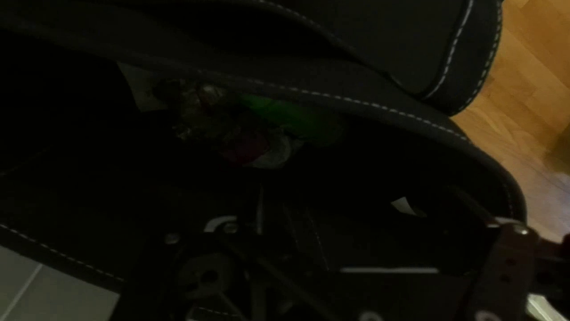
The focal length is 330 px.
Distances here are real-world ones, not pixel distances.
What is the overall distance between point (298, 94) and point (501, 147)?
1187 millimetres

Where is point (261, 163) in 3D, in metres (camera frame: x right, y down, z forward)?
(-0.033, 0.003, 0.416)

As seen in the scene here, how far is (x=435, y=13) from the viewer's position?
203mm

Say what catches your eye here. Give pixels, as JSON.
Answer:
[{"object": "bag", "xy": [379, 100]}]

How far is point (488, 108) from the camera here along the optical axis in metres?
1.02

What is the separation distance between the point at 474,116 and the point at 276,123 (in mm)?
897

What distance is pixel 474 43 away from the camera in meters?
0.19

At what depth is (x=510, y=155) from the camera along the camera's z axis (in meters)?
1.11

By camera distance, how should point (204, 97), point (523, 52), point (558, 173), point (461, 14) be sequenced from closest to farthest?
point (461, 14) → point (204, 97) → point (523, 52) → point (558, 173)

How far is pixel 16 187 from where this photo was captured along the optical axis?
0.18 metres

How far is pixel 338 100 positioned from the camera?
147 millimetres

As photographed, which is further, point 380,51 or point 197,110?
point 197,110

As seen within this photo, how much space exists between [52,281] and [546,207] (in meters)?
1.54

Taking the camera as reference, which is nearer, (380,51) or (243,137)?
(380,51)

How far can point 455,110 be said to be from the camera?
8.00 inches

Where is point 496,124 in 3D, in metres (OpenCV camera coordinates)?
(0.672, -0.119, 1.050)

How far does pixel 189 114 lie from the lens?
0.39 m

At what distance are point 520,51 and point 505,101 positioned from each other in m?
0.15
